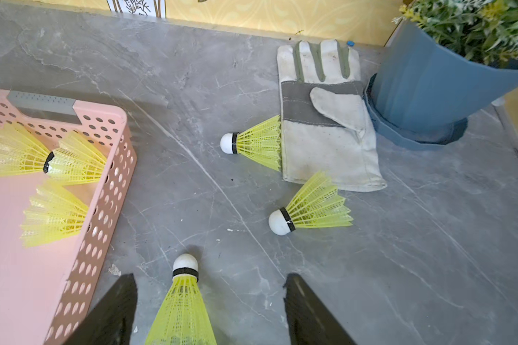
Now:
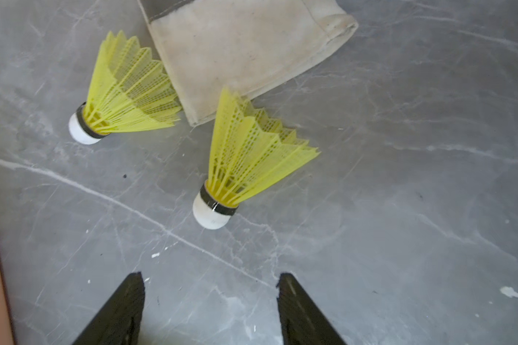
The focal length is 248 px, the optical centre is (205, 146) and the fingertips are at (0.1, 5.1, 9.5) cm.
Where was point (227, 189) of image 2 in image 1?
[300, 213]
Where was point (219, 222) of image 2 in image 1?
[284, 231]
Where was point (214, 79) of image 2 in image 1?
[305, 165]
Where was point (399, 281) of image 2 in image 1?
[363, 324]
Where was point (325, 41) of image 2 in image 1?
[368, 184]
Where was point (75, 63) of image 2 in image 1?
[231, 110]
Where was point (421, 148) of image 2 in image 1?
[397, 263]
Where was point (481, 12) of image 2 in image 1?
[445, 219]
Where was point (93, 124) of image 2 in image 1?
[239, 145]
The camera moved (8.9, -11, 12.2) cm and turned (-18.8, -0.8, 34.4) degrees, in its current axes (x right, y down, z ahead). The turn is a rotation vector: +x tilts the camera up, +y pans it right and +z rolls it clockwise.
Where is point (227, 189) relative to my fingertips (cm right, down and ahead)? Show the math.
Same point in image 1: (300, 213)
Lens distortion: small
Without the rotation = (300, 213) rotated by (18.8, 0.8, -34.4) degrees = (302, 68)
Parallax in y = 68 − 189 = -121 px
Pixels from centre = 68 − 146 = -78 px
Depth = (focal length × move down − pixels from centre × move ahead) ÷ parallax = (248 × (-11) − (-78) × 12.2) ÷ (-121) = (-2728 − (-951.6)) ÷ (-121) = -1776.4 ÷ (-121) = 14.7 cm
Right of the camera = (x − centre x) × depth ÷ focal length = (227 − 205) × 14.7 ÷ 248 = 1.3 cm
Down from the camera = (y − centre y) × depth ÷ focal length = (189 − 146) × 14.7 ÷ 248 = 2.5 cm
Offset = (right, down, depth) − fingertips = (1.3, 2.5, 14.7) − (0.1, 5.1, 9.5) = (1.2, -2.6, 5.2) cm
If I closed now, would that point be between the fingertips? no
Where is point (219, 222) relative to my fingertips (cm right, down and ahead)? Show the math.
Same point in image 1: (284, 231)
Lens distortion: small
Without the rotation = (284, 231) rotated by (18.8, 0.8, -34.4) degrees = (296, 93)
Parallax in y = 93 − 222 = -129 px
Pixels from centre = 93 − 146 = -53 px
Depth = (focal length × move down − pixels from centre × move ahead) ÷ parallax = (248 × (-11) − (-53) × 12.2) ÷ (-129) = (-2728 − (-646.6)) ÷ (-129) = -2081.4 ÷ (-129) = 16.1 cm
Right of the camera ≈ 0.9 cm
Down from the camera ≈ 4.6 cm
Offset = (right, down, depth) − fingertips = (0.9, 4.6, 16.1) − (0.1, 5.1, 9.5) = (0.8, -0.5, 6.6) cm
If I closed now, would that point be between the fingertips? no
